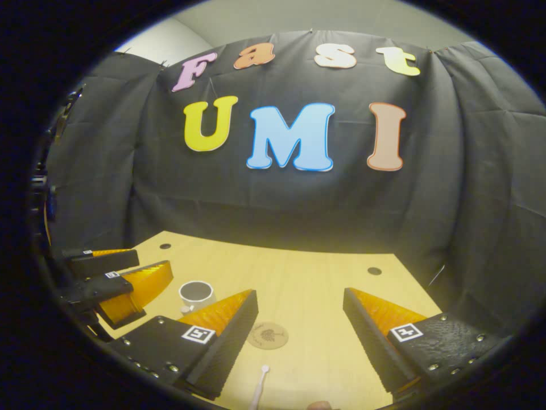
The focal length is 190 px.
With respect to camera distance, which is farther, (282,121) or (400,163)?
(282,121)

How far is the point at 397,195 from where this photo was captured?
1.998 feet

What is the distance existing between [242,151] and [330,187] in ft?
1.386

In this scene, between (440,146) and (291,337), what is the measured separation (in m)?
0.908

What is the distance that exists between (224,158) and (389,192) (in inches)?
29.30

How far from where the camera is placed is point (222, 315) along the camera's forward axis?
98mm

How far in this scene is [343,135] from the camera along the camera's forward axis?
63.2 cm

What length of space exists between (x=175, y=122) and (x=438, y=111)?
1.348 metres

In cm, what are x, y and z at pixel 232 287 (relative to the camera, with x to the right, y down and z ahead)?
(-13.3, 28.3, 50.4)

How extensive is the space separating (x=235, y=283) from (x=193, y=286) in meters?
0.228

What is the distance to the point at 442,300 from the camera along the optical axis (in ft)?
1.365

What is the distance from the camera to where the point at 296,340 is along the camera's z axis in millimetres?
294

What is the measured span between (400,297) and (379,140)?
64.1 centimetres

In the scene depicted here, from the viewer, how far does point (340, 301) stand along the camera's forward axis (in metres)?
0.425

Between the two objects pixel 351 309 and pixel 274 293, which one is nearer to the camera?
pixel 351 309

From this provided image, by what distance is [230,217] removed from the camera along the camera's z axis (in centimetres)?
85.8

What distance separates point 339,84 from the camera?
58.7cm

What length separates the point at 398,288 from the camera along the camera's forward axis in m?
0.429

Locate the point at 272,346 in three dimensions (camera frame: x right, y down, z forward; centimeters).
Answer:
(-1.9, 33.4, 27.4)

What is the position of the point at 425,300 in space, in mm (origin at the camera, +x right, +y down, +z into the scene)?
(445, 334, 333)

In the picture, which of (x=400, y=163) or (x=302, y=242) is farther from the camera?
(x=302, y=242)
